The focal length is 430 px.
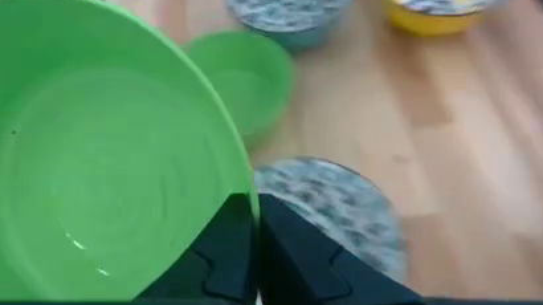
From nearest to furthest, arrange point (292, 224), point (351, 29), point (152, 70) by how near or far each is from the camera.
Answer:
point (292, 224) < point (152, 70) < point (351, 29)

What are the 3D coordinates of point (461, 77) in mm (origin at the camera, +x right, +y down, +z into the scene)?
(168, -67, 408)

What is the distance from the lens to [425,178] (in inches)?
14.10

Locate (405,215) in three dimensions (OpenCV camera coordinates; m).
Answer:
(0.100, 0.048, 0.343)

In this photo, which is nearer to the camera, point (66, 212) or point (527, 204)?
point (66, 212)

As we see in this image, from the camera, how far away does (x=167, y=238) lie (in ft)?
0.47

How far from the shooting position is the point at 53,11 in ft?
0.35

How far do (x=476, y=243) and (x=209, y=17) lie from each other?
0.34 m

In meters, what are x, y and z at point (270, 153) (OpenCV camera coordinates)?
(-0.002, 0.001, 0.381)

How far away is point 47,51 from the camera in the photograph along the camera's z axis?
12.2cm

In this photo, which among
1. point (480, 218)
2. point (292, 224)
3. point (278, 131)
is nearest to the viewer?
point (292, 224)

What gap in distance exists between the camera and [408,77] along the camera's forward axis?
41.3 centimetres

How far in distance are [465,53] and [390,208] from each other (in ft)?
0.70

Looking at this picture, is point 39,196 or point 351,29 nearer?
point 39,196

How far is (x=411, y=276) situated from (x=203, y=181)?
23.2 centimetres

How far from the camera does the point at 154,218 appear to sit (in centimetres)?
14.2

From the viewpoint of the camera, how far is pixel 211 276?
0.213 feet

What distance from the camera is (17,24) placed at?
11.0 centimetres

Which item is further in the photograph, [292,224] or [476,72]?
[476,72]

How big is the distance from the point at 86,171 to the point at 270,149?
248mm

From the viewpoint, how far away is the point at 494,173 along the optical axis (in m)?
0.36

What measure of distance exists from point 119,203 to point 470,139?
0.32 metres

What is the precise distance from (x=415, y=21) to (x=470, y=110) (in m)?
0.09
